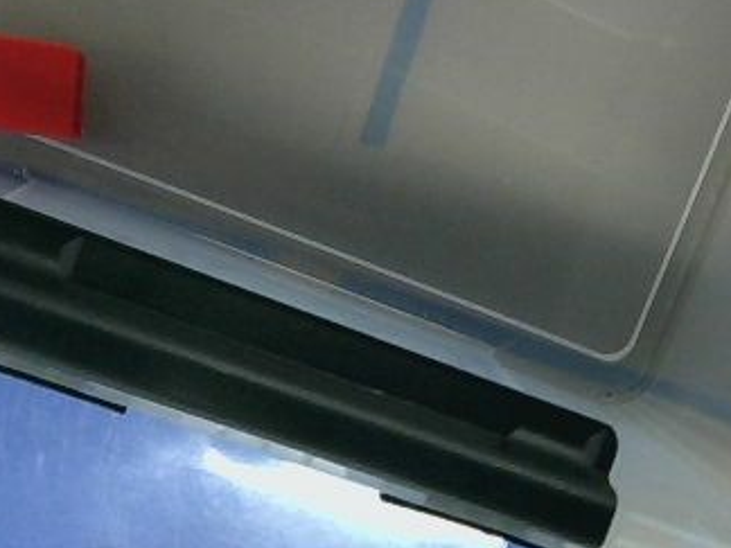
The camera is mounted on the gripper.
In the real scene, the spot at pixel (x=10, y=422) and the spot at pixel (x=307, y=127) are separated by 163 millimeters, point to point.
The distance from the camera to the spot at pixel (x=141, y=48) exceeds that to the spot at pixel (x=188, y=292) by 152 millimeters.
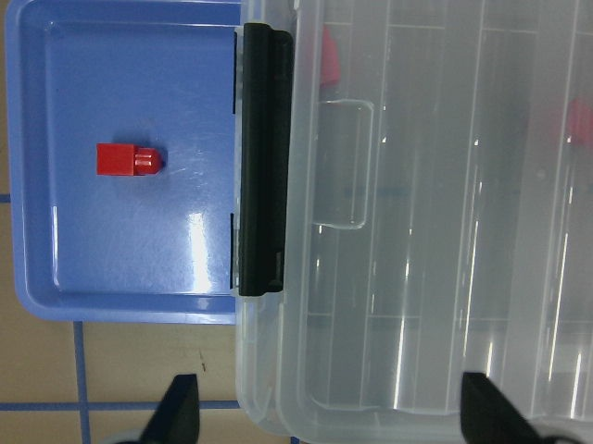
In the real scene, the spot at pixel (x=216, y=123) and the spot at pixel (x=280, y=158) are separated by 186 millimeters, point to point.
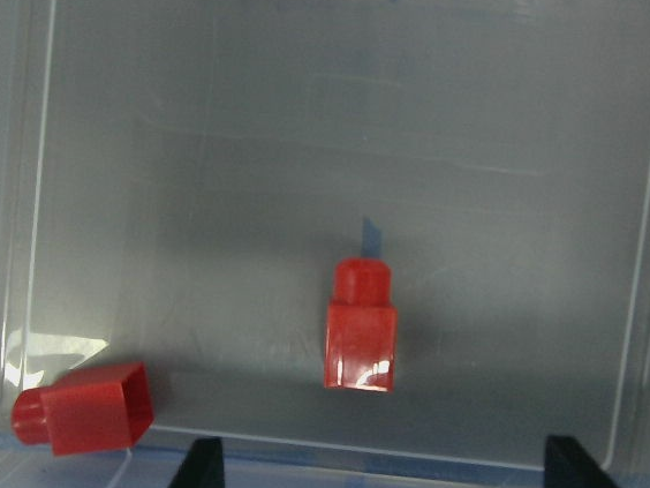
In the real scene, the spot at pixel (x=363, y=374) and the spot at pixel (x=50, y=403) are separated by 141 millimeters, point to point.
